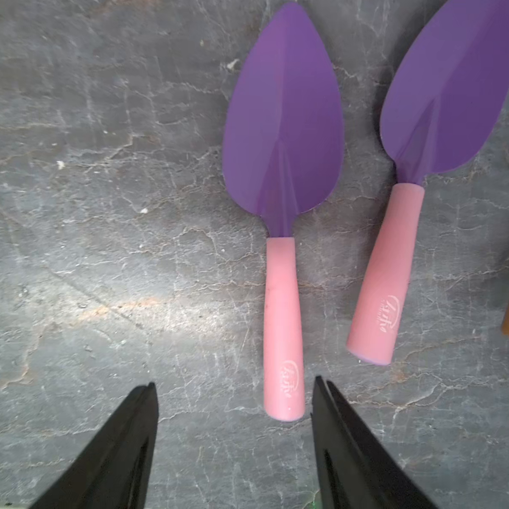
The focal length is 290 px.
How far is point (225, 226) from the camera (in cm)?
18.3
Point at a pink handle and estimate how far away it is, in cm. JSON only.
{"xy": [281, 317], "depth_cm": 17.0}
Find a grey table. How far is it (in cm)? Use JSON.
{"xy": [4, 220], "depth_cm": 17.2}
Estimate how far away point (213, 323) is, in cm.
19.6
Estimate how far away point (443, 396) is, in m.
0.224
